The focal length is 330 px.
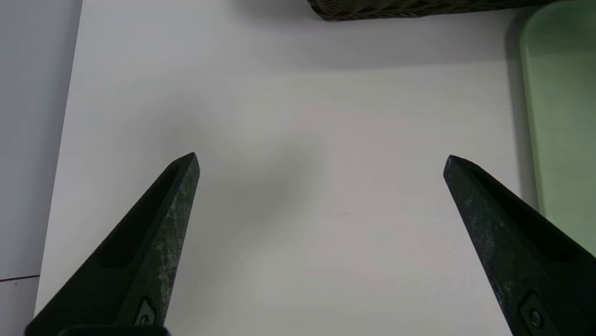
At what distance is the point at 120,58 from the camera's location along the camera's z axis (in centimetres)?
34.1

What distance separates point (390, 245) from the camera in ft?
0.85

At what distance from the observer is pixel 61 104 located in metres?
0.34

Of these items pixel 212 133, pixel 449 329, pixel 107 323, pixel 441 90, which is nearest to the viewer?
pixel 107 323

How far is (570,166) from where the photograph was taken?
0.25 metres

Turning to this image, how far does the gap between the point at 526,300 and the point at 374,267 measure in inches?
7.32

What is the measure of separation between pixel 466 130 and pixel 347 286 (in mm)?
160

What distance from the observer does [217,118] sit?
1.011 ft

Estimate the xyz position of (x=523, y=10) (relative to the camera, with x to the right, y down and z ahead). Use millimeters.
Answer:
(195, -136, 287)

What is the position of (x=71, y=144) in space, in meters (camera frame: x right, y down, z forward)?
(-0.225, -0.023, 0.327)

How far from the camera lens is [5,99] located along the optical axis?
0.29m

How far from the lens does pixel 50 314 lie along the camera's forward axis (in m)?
0.06

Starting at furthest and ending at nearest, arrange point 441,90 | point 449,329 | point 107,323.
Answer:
point 441,90
point 449,329
point 107,323

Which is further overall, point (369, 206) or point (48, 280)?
point (48, 280)

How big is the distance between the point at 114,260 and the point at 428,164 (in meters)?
0.25

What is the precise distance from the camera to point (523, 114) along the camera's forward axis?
26.7 centimetres

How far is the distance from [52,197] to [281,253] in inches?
9.15

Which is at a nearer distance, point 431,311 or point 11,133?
point 431,311

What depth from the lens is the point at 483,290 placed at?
243mm

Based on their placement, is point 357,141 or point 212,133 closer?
point 357,141

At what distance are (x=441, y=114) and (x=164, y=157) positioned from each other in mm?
249

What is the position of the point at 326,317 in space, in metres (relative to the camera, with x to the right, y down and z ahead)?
(0.023, 0.117, 0.255)

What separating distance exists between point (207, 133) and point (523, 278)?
0.895 feet
